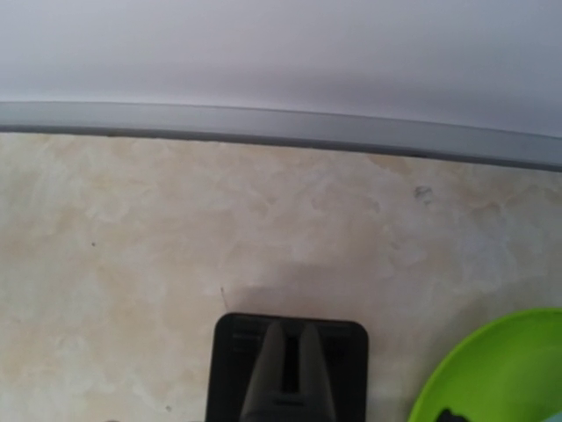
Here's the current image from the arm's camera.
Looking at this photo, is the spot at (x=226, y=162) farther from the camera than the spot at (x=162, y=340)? Yep
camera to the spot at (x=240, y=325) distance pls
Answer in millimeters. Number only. 194
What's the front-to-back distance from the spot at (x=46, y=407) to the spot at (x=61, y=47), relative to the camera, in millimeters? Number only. 37
